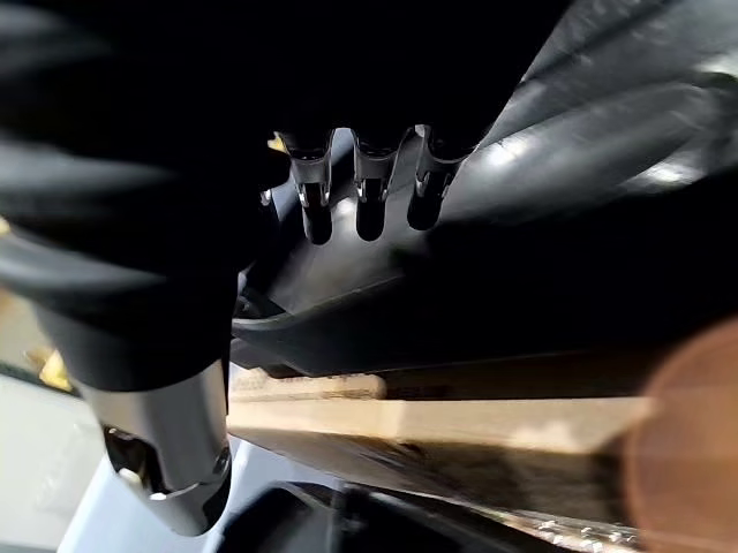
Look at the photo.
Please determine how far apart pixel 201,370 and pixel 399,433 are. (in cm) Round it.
~8 cm.

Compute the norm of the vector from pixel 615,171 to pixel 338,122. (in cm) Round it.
~11 cm.

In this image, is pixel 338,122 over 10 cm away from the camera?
No.

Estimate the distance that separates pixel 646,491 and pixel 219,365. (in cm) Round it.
~11 cm.

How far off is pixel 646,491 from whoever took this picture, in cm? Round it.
~9 cm.

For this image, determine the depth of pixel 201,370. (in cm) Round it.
~7 cm.

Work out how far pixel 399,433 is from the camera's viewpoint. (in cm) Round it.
~13 cm.

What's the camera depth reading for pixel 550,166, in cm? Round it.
~16 cm.

